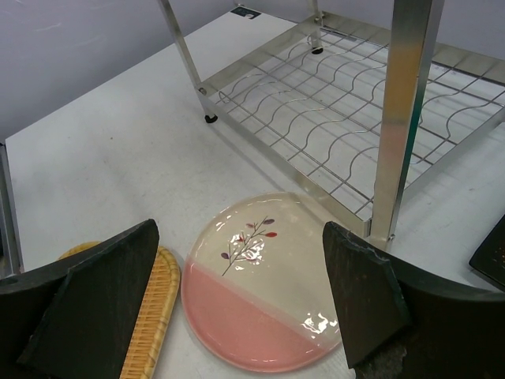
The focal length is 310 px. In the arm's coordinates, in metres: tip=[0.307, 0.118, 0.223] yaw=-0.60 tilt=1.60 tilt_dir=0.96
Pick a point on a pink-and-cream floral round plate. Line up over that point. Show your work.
Pink-and-cream floral round plate: at (258, 300)
Going straight down, the gripper lands at: (292, 344)
Gap right in the image: about -0.034 m
Gap up in the image: about 0.046 m
Image right, in the arm's axes = (cos(yaw), sin(yaw)) = (cos(-0.60), sin(-0.60)) = (0.825, -0.565)
Image up, in the arm's axes = (-sin(yaw), cos(yaw)) = (0.565, 0.825)
Move = gap right * image right + gap up * image up = -0.034 * (0.825, -0.565) + 0.046 * (0.565, 0.825) = (-0.002, 0.057) m
Target = tip + move = (0.307, 0.118) + (-0.002, 0.057) = (0.305, 0.175) m
Distance to move = sqrt((-0.002)^2 + 0.057^2) = 0.057 m
Already lined up (within 0.02 m)? 0.057 >= 0.02, so no
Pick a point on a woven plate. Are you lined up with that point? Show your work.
Woven plate: at (160, 295)
Going straight down, the gripper lands at: (292, 344)
Gap right in the image: about -0.147 m
Gap up in the image: about 0.057 m
Image right, in the arm's axes = (cos(yaw), sin(yaw)) = (cos(-0.60), sin(-0.60)) = (0.825, -0.565)
Image up, in the arm's axes = (-sin(yaw), cos(yaw)) = (0.565, 0.825)
Move = gap right * image right + gap up * image up = -0.147 * (0.825, -0.565) + 0.057 * (0.565, 0.825) = (-0.089, 0.130) m
Target = tip + move = (0.307, 0.118) + (-0.089, 0.130) = (0.218, 0.248) m
Distance to move = sqrt((-0.089)^2 + 0.130^2) = 0.158 m
Lined up (within 0.02 m)? 0.158 >= 0.02, so no
